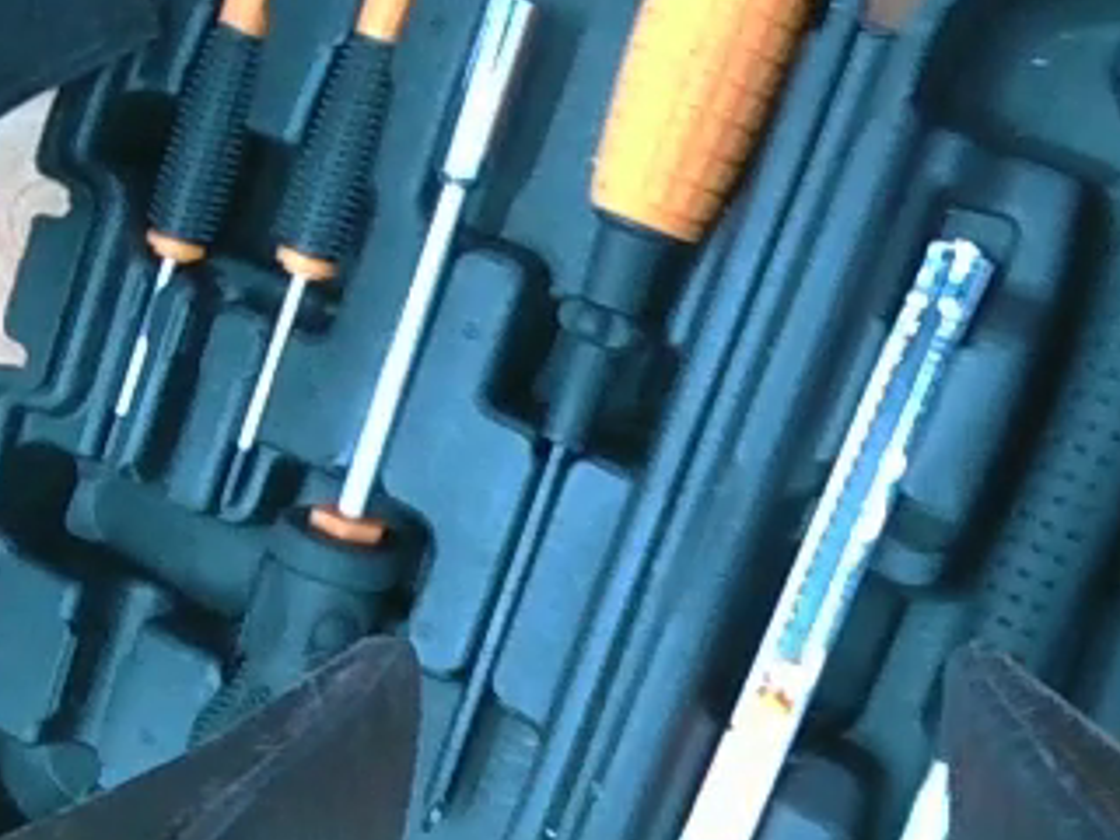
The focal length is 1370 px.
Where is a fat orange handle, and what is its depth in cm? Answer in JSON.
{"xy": [719, 29], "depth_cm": 22.5}
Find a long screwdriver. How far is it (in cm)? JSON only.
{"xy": [330, 187], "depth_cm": 25.5}
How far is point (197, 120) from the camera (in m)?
0.262
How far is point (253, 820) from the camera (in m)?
0.101
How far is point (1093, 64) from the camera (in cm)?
23.4
